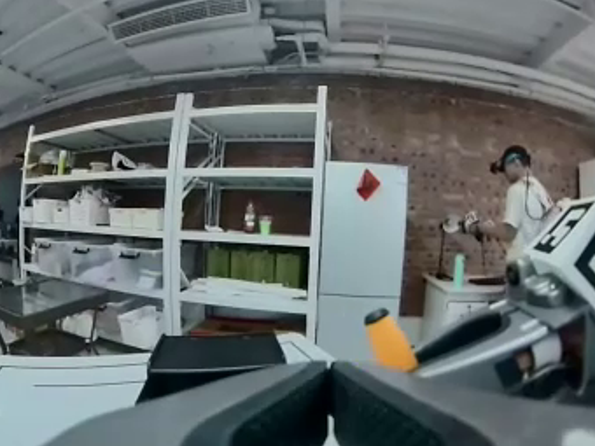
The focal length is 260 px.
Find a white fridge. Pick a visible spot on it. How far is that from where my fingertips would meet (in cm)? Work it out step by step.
Where the fingertips would meet: at (340, 353), depth: about 11.0 cm
White fridge: at (361, 231), depth: about 165.3 cm
Ahead = object depth - fingertip depth = 165.3 - 11.0 = 154.3 cm
Right of the fingertips: about 23.7 cm
Down from the fingertips: about -5.8 cm
Straight-line distance = sqrt(ahead^2 + right^2 + down^2) = sqrt(154.3^2 + 23.7^2 + (-5.8)^2) = 156.2 cm
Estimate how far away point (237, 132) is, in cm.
208.9
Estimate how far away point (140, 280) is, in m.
1.688
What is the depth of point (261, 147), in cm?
227.0
